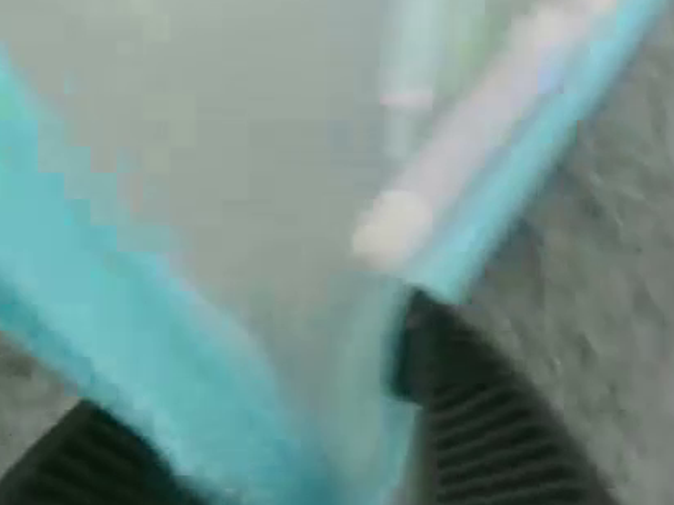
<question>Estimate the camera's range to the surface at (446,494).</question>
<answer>8.3cm</answer>
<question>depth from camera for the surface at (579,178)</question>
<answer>19.7cm</answer>
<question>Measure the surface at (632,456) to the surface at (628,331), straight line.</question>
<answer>3.2cm</answer>
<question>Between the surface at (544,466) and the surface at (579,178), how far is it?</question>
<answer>12.5cm</answer>
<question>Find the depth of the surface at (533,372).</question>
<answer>19.6cm</answer>
